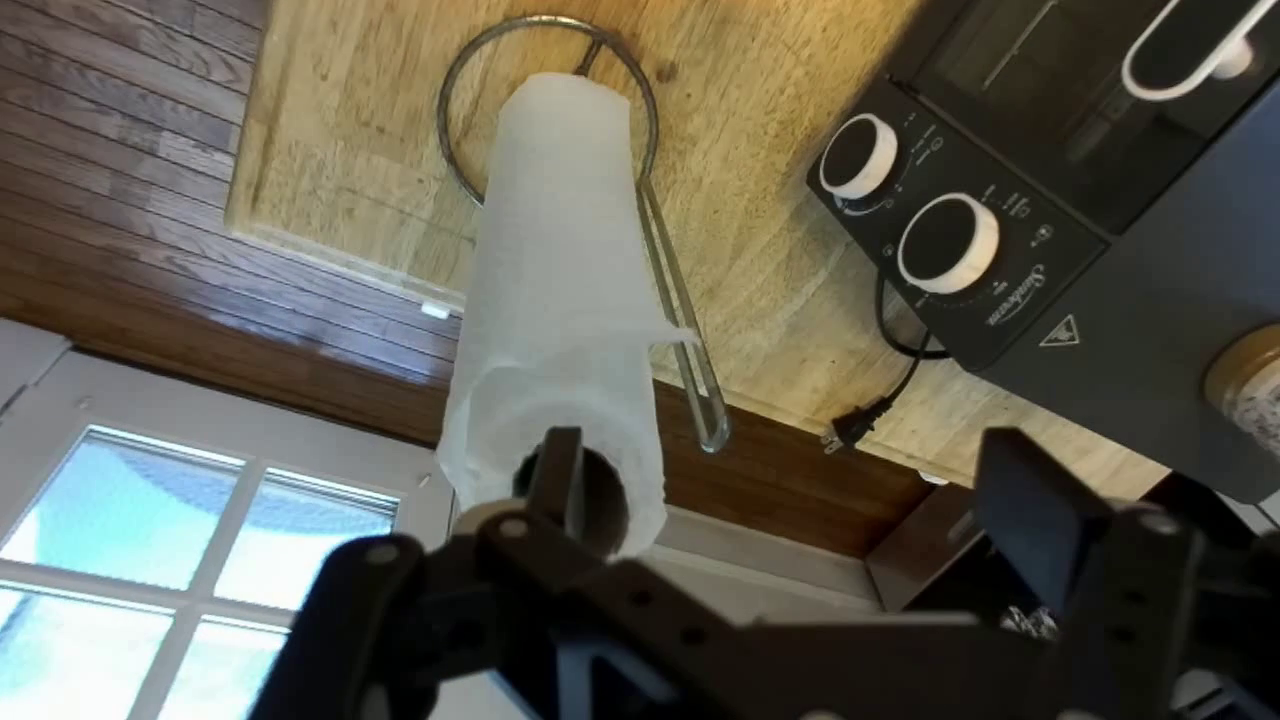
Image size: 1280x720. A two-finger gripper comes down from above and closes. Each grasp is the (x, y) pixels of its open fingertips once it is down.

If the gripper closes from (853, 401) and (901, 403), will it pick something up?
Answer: Yes

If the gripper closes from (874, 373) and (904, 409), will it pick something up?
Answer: Yes

